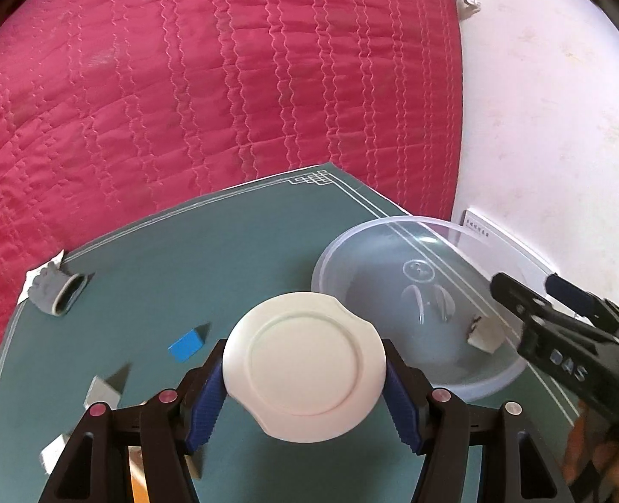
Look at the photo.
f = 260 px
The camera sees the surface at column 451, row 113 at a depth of 63.3 cm.
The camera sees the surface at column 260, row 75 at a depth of 42.6 cm.
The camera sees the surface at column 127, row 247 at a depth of 37.8 cm.
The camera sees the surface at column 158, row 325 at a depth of 24.3 cm.
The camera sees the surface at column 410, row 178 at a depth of 69.3 cm.
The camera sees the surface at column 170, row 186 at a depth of 46.8 cm.
